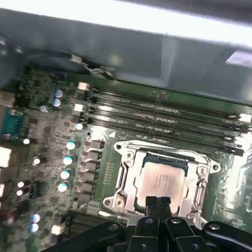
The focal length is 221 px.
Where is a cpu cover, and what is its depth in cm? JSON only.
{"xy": [126, 177], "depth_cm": 21.0}
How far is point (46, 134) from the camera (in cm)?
22.0
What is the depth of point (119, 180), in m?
0.210
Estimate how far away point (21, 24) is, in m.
0.119
